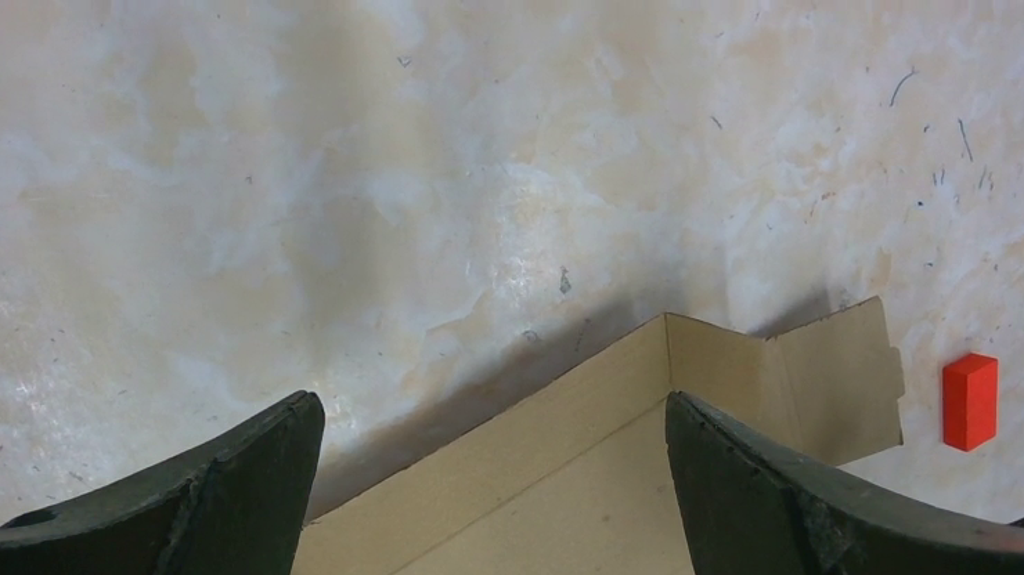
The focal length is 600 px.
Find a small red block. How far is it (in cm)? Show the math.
Pixel: (972, 373)
Endpoints: (970, 354), (970, 449)
Apparent size = 449 − 354 = 95 px
True size ≈ 5.5 cm
Depth = focal length × true size ÷ apparent size = 600 × 5.5 ÷ 95 = 34.7 cm
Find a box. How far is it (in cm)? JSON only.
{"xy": [504, 559], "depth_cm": 25.6}
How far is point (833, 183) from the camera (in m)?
0.27
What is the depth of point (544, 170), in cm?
22.2
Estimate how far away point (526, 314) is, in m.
0.23
